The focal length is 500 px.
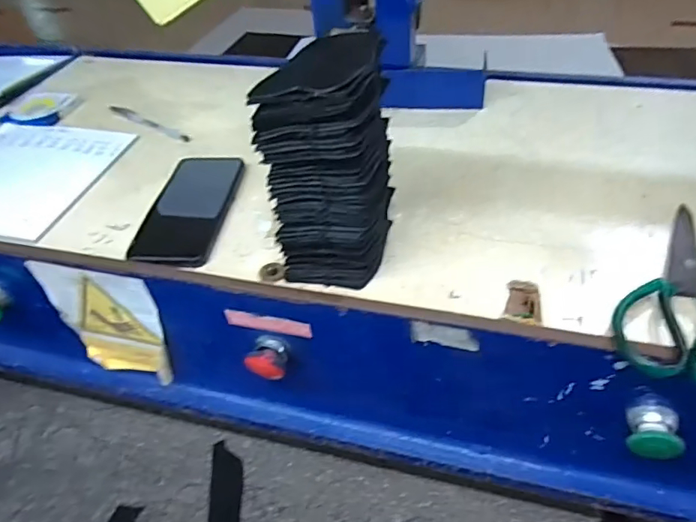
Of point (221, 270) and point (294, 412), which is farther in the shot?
point (294, 412)

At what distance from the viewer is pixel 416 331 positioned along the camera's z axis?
0.397 meters

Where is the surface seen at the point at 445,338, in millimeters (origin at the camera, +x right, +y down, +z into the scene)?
(77, 61, 393)

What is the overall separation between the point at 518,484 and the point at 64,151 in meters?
0.626

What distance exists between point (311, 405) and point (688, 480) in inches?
14.17

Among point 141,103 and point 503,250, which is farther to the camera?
point 141,103

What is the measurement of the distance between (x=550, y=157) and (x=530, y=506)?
15.90 inches

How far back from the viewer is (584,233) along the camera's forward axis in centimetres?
45.1

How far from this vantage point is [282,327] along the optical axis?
0.450m

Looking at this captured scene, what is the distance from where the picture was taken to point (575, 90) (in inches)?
24.46

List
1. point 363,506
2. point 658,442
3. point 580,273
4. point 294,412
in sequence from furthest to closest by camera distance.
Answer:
point 363,506
point 294,412
point 580,273
point 658,442

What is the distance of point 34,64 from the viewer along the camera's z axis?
35.38 inches

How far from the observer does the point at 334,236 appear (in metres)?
0.387

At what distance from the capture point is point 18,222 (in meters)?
0.519

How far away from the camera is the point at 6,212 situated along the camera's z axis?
1.743ft

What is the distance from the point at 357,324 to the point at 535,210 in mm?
212

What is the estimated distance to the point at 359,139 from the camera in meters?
0.344

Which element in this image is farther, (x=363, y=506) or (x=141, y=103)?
(x=141, y=103)

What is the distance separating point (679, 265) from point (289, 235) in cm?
31.7

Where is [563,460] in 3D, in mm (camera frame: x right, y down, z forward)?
(205, 189, 470)

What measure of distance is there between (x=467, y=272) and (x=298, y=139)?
186mm

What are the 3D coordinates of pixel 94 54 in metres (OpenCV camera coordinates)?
(-0.418, -0.341, 0.843)

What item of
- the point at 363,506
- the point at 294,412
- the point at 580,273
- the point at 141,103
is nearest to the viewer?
the point at 580,273
